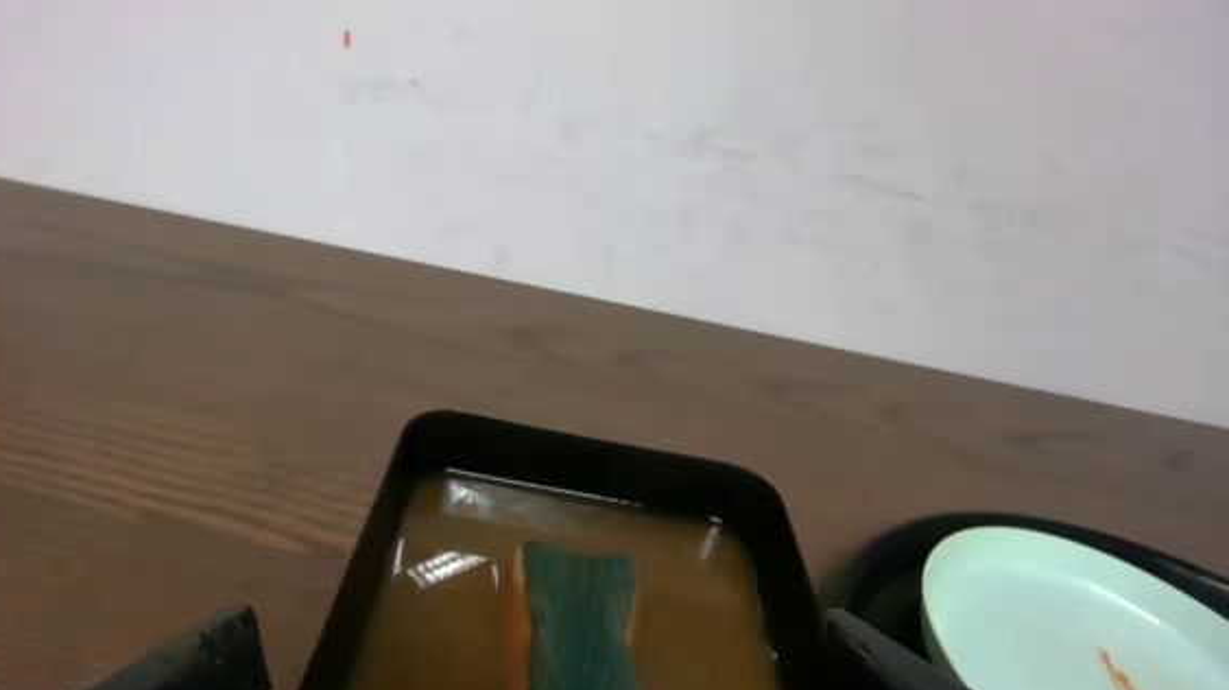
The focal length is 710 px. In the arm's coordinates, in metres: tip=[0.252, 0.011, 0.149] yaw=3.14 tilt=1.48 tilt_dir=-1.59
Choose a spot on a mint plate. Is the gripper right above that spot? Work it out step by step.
Mint plate: at (1086, 634)
Where the gripper would land: below the picture
Error right in the picture ~ 0.306 m
Error up in the picture ~ 0.172 m
Picture right, in the arm's axes = (cos(yaw), sin(yaw)) = (cos(3.14), sin(3.14)) = (-1.000, 0.002)
Picture up, in the arm's axes = (-sin(yaw), cos(yaw)) = (-0.002, -1.000)
Move = error right * picture right + error up * picture up = 0.306 * (-1.000, 0.002) + 0.172 * (-0.002, -1.000) = (-0.306, -0.171) m
Goal = tip + move = (0.252, 0.011) + (-0.306, -0.171) = (-0.054, -0.160) m
Distance to move = sqrt((-0.306)**2 + (-0.171)**2) = 0.351 m
Lined up (within 0.02 m)? 0.351 >= 0.02, so no
